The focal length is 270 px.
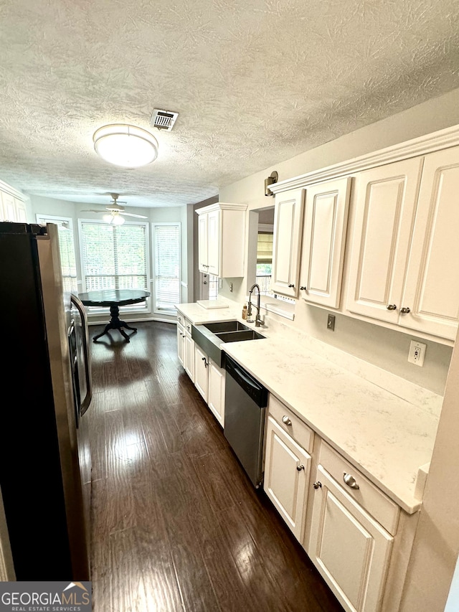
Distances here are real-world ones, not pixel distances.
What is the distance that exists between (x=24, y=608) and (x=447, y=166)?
244 cm

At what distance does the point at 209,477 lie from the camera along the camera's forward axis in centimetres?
216

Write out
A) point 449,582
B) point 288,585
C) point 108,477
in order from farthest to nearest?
point 108,477
point 288,585
point 449,582

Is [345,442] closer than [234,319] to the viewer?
Yes

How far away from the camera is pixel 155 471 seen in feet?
7.25

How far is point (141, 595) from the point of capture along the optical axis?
1.41 m

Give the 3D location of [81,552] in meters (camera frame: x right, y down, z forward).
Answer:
(-0.67, 1.12, 1.25)

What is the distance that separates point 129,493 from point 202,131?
104 inches

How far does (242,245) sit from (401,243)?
2.13 meters

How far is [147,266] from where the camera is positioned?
641 cm

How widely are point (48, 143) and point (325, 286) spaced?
247cm

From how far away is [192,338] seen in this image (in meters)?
3.22

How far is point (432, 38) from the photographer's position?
40.6 inches

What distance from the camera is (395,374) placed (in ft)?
5.40

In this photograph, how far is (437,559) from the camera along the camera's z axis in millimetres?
915

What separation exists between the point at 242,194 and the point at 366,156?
204cm

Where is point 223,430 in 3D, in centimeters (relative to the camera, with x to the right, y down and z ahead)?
(-6, 119, 263)

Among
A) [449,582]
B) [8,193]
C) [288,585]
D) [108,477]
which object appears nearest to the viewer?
[449,582]

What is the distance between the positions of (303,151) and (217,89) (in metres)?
1.08

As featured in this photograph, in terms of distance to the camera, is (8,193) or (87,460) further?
(8,193)

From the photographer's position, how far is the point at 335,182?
5.35 ft

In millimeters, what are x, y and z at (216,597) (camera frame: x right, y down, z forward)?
(-68, 1495, 1411)

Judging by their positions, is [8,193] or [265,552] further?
[8,193]
